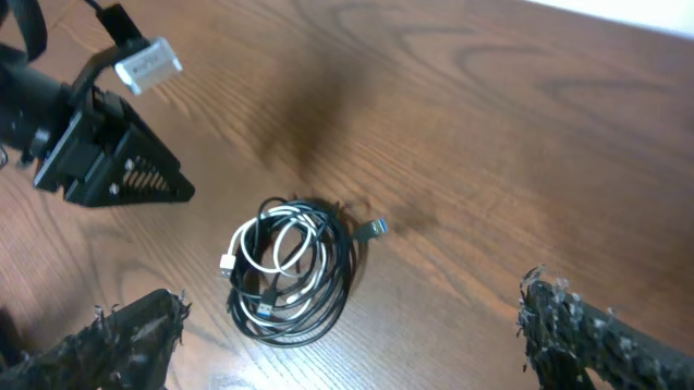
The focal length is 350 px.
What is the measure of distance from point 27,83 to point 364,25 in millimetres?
385

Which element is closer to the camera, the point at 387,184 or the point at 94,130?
the point at 94,130

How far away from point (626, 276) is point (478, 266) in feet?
0.393

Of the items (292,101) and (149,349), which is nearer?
(149,349)

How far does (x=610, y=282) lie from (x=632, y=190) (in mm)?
90

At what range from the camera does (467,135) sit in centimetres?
38.9

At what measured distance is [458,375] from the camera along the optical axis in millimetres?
313

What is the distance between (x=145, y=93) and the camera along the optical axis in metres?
0.572

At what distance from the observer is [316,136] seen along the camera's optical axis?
17.53 inches

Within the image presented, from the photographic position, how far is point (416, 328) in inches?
13.22

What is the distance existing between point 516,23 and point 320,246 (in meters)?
0.350

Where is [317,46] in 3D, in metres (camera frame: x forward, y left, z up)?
(0.499, 0.042, 0.211)

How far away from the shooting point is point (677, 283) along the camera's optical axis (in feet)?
0.958

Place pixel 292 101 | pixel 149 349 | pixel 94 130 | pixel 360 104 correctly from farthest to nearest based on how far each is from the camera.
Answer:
pixel 292 101, pixel 360 104, pixel 94 130, pixel 149 349

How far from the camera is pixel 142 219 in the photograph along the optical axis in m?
0.479

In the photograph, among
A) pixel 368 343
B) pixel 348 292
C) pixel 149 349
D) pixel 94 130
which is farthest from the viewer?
pixel 348 292

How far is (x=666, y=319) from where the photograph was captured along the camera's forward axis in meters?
0.286

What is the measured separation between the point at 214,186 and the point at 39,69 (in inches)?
21.64

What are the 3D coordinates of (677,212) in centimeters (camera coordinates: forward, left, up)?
(30.9, -28.8, -1.6)

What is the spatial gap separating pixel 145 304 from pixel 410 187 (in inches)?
12.85

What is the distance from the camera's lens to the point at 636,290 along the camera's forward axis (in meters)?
0.298

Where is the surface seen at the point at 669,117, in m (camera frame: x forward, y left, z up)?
(0.337, -0.308, 0.074)

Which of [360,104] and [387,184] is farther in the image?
[360,104]
